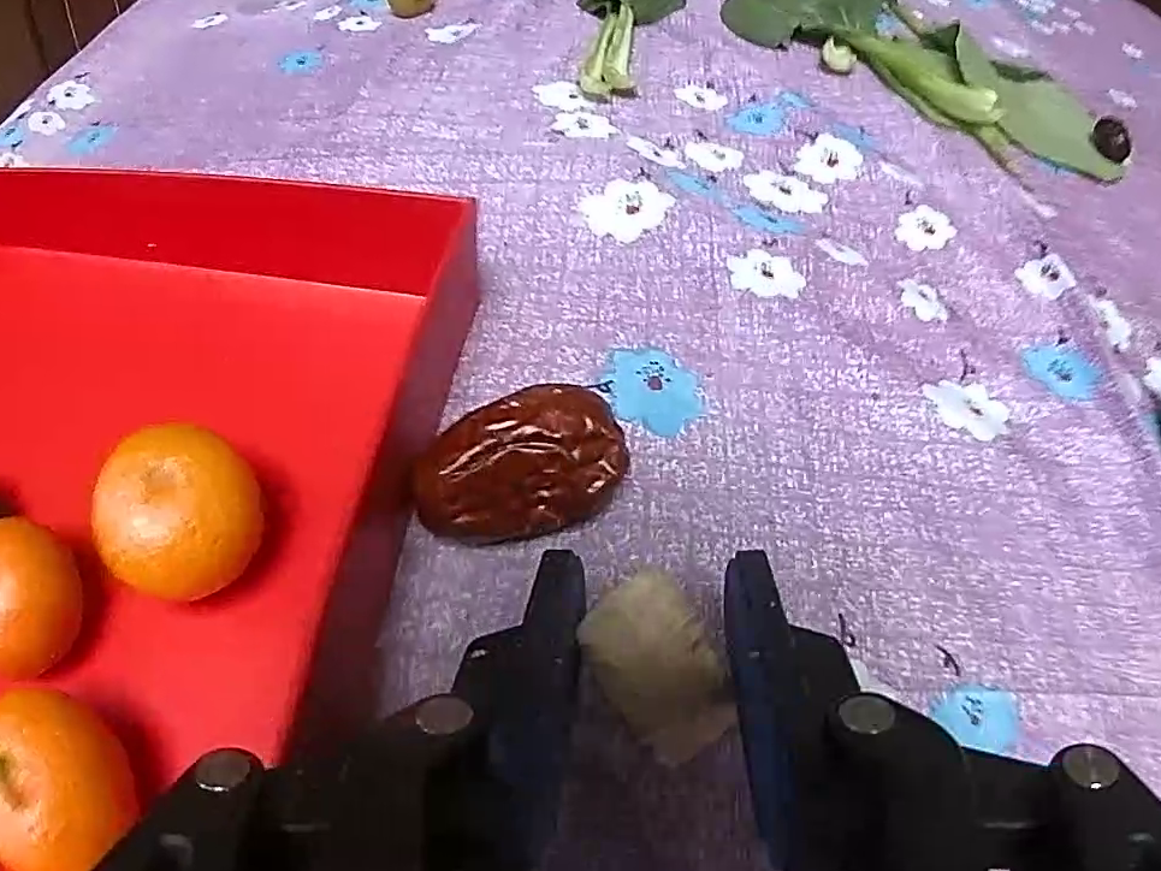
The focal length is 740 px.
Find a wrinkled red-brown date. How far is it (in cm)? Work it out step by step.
Location: (534, 462)
Opposite edges: (416, 500), (621, 432)
Size in pixels = sqrt((621 - 416)^2 + (500 - 432)^2) = 216 px
True size ≈ 4.3 cm
Distance = focal length * true size / size in pixels = 740 * 4.3 / 216 = 14.7 cm
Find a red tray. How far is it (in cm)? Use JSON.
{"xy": [59, 310], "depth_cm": 17.0}
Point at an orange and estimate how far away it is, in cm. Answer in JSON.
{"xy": [173, 505], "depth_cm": 11.3}
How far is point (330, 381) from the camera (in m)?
0.170
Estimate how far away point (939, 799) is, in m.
0.064
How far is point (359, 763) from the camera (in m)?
0.069
